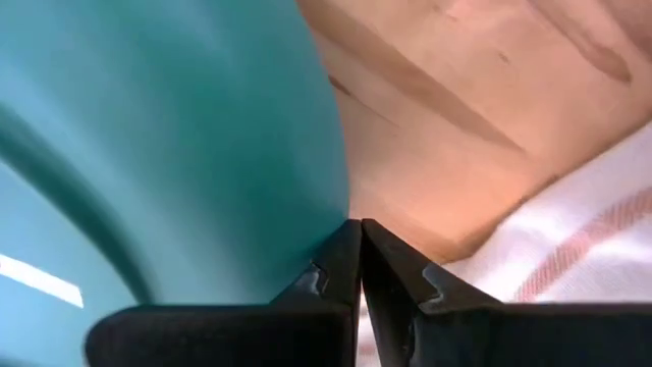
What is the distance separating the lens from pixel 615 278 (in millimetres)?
108

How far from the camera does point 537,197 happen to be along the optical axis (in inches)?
4.62

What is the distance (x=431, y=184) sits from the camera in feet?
0.396

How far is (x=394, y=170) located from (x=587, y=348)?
8.8 cm

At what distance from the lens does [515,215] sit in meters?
0.122

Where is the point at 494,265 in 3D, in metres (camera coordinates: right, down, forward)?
(0.066, 0.032, 0.127)

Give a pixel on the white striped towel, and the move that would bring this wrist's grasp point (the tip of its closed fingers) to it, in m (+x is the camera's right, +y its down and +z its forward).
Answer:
[571, 254], offset (0.075, 0.006, 0.005)

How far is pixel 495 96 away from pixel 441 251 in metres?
0.067

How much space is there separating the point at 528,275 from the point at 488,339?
0.338 feet

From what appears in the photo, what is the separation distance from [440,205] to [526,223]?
3.1 centimetres

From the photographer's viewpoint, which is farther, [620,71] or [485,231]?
[485,231]

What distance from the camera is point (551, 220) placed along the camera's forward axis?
11.5 cm

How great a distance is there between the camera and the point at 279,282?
11.4 centimetres

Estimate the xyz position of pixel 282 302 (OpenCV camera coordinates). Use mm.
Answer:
(-7, 21, 58)

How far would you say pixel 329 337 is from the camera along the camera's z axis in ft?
0.113

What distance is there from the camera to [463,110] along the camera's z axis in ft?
0.341

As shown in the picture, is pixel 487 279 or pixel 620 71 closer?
pixel 620 71

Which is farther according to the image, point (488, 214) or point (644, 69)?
point (488, 214)
